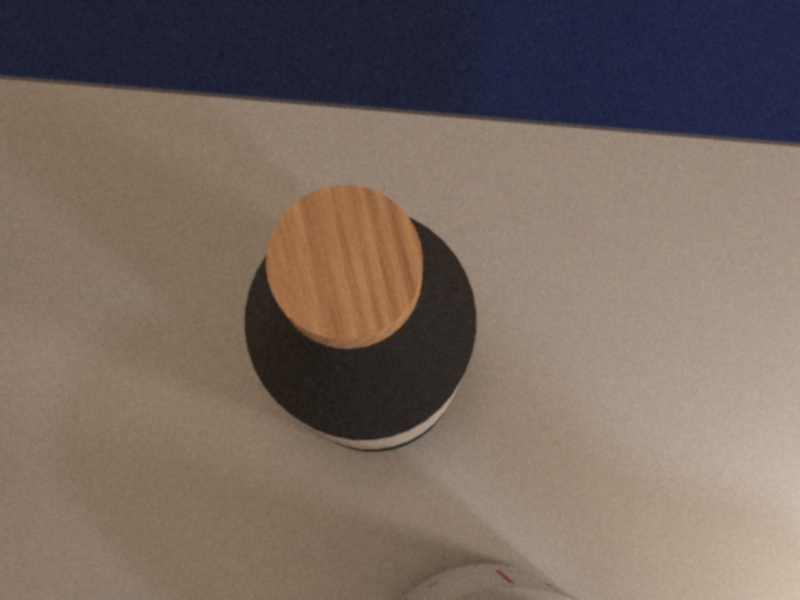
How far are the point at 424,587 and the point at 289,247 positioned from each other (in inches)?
8.48

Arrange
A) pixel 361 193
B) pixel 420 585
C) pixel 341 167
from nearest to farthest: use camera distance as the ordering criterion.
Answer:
pixel 361 193 → pixel 420 585 → pixel 341 167

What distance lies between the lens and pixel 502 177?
1.649 ft

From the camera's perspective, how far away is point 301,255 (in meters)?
0.265

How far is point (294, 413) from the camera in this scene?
1.153ft

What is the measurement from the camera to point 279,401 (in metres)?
0.352

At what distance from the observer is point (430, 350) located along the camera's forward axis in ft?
1.079

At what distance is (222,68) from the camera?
120.3cm

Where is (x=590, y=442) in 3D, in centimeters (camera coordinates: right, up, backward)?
(6.7, -5.0, -48.9)

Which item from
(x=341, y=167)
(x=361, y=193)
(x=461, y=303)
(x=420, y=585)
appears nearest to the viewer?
(x=361, y=193)

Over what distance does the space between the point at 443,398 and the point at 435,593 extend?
8.0cm

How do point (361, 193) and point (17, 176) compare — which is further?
point (17, 176)

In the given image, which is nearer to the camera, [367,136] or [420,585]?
[420,585]

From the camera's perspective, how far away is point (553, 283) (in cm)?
49.7

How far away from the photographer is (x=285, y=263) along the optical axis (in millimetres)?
265

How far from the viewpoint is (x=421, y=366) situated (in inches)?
12.98

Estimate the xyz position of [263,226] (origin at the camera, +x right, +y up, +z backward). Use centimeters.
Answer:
(-4.9, 2.7, -50.1)

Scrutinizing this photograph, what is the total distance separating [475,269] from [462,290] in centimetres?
15.0

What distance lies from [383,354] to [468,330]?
51 millimetres

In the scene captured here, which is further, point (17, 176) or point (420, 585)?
point (17, 176)

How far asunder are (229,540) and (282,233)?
0.799 ft

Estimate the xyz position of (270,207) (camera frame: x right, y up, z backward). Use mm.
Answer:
(-47, 34, -502)

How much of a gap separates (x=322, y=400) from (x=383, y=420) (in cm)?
1.8
